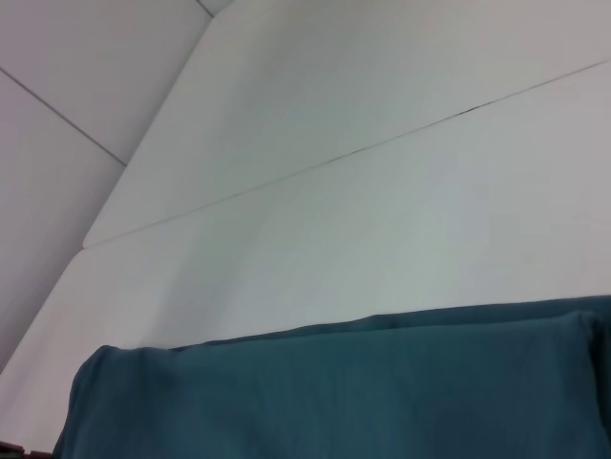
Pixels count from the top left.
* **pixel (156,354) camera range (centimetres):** 53.7
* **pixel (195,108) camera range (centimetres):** 95.7
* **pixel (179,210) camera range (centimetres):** 74.3
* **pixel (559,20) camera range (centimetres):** 44.7
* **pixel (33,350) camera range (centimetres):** 80.8
